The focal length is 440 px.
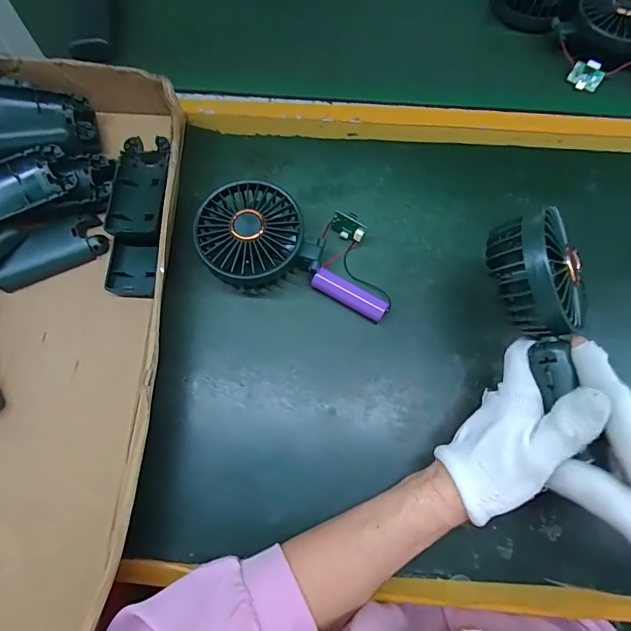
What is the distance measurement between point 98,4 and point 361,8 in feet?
1.306

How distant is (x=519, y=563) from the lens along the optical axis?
322mm

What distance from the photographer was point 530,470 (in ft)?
0.847

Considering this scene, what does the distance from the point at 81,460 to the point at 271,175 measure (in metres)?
0.316

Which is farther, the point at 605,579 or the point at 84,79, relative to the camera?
the point at 84,79

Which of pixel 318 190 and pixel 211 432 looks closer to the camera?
pixel 211 432

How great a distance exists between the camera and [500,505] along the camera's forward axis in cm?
26.2

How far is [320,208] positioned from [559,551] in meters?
0.333

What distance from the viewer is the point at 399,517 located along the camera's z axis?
272mm

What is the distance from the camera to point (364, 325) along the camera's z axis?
0.374 m

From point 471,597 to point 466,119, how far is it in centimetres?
41.2

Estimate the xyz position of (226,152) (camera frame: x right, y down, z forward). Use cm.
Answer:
(-8.4, -15.5, 42.0)

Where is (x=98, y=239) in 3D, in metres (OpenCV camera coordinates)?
(-0.187, -0.066, 0.380)

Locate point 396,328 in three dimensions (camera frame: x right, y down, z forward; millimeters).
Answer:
(69, 11, 375)

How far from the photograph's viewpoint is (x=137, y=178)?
38.3cm

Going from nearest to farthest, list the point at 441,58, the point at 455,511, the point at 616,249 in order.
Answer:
the point at 455,511
the point at 616,249
the point at 441,58

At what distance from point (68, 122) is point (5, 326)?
0.190 metres

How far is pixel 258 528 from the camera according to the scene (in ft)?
1.070

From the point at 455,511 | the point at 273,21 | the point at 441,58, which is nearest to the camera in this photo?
the point at 455,511

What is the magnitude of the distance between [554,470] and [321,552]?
0.150 metres

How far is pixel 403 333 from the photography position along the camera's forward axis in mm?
373

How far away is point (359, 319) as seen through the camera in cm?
37.6

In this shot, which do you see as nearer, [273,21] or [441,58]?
[273,21]
